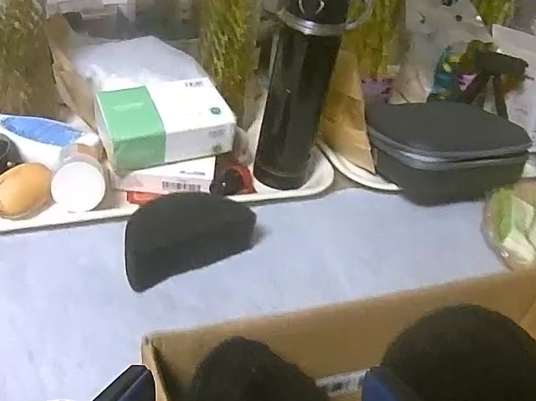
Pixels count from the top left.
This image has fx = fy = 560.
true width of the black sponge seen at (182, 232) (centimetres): 7
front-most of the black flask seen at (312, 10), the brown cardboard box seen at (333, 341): brown cardboard box
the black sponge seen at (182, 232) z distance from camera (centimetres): 50
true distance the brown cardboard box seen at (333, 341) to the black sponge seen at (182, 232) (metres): 0.25
